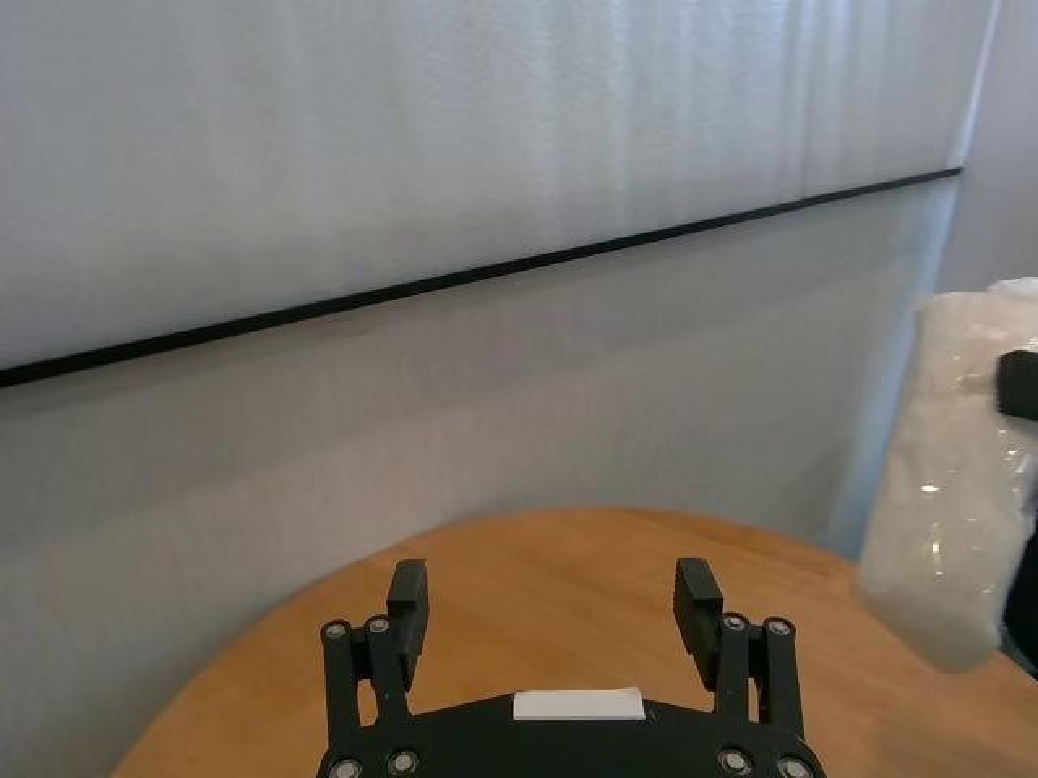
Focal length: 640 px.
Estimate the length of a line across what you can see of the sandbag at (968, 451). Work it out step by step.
Real size ≈ 13.0 cm
Edge pixels: (918, 654), (1010, 281)
Size in pixels = √((1010 - 918)² + (654 - 281)²) = 384 px
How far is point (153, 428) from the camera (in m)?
0.462
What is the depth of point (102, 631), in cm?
47.9
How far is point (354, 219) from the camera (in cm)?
48.8
